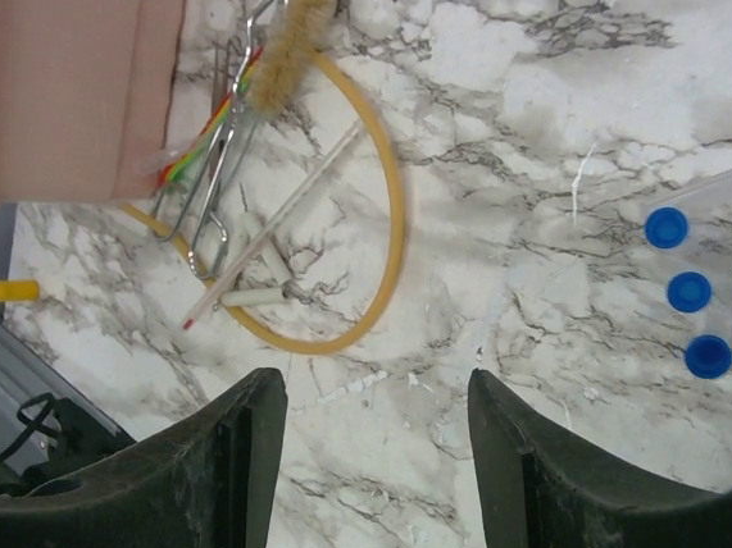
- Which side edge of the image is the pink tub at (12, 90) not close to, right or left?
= right
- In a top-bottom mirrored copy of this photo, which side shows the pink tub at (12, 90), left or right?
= left
